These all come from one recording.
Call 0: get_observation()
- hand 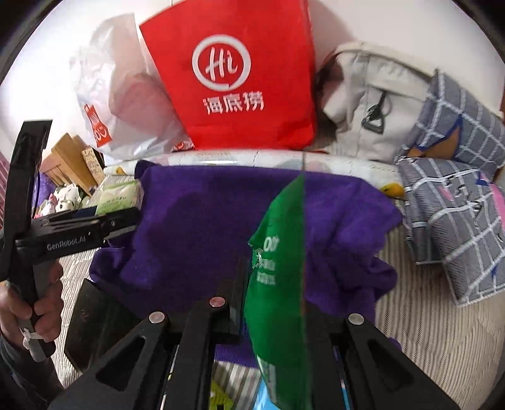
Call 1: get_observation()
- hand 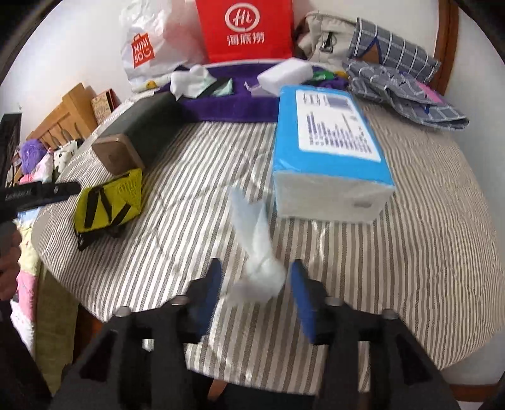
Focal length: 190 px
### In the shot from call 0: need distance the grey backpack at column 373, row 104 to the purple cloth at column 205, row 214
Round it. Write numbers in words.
twenty-seven centimetres

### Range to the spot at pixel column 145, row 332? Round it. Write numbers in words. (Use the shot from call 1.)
six centimetres

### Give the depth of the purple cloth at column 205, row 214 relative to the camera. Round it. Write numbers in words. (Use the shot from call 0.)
twenty-five centimetres

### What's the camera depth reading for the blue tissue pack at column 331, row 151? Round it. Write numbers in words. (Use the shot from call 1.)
twelve centimetres

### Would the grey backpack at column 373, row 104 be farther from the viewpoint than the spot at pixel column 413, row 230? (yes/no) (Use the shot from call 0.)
yes

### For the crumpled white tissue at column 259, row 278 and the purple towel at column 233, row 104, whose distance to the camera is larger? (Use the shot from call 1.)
the purple towel

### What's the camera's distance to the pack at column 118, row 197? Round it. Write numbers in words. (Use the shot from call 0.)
eighteen centimetres

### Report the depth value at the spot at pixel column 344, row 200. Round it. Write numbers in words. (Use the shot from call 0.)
twenty centimetres

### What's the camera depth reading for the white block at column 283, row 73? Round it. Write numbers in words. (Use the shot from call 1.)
twenty-four centimetres

